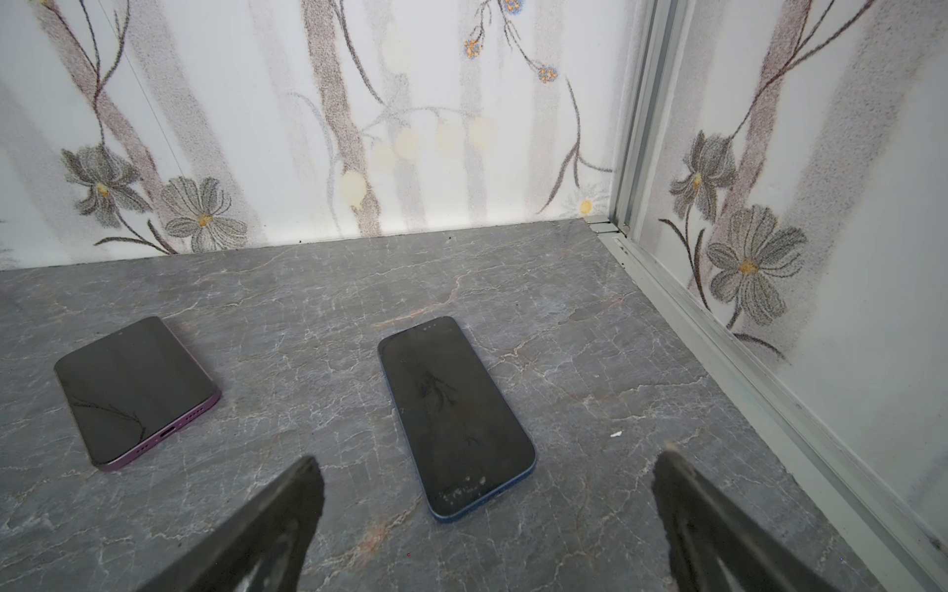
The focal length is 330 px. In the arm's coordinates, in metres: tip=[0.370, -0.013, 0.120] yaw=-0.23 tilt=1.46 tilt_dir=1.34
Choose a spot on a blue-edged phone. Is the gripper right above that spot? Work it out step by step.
Blue-edged phone: at (456, 414)
Going straight down, the gripper lands: below the image
Offset right in the image ≈ -0.023 m
Offset up in the image ≈ 0.096 m
Image right, in the arm's axes = (cos(yaw), sin(yaw)) = (cos(-0.23), sin(-0.23)) = (0.974, -0.228)
Image up, in the arm's axes = (-sin(yaw), cos(yaw)) = (0.228, 0.974)
Move = offset right * image right + offset up * image up = -0.023 * (0.974, -0.228) + 0.096 * (0.228, 0.974) = (-0.001, 0.099) m
Goal = tip + move = (0.370, -0.013) + (-0.001, 0.099) = (0.369, 0.086) m
Distance to move = sqrt((-0.001)^2 + 0.099^2) = 0.099 m
Lined up (within 0.02 m)? 0.099 >= 0.02, so no
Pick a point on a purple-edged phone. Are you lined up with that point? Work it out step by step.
Purple-edged phone: at (133, 389)
Going straight down, the gripper lands: below the image
Offset right in the image ≈ -0.272 m
Offset up in the image ≈ 0.124 m
Image right, in the arm's axes = (cos(yaw), sin(yaw)) = (cos(-0.23), sin(-0.23)) = (0.974, -0.228)
Image up, in the arm's axes = (-sin(yaw), cos(yaw)) = (0.228, 0.974)
Move = offset right * image right + offset up * image up = -0.272 * (0.974, -0.228) + 0.124 * (0.228, 0.974) = (-0.237, 0.183) m
Goal = tip + move = (0.370, -0.013) + (-0.237, 0.183) = (0.133, 0.170) m
Distance to move = sqrt((-0.237)^2 + 0.183^2) = 0.299 m
Lined up (within 0.02 m)? 0.299 >= 0.02, so no
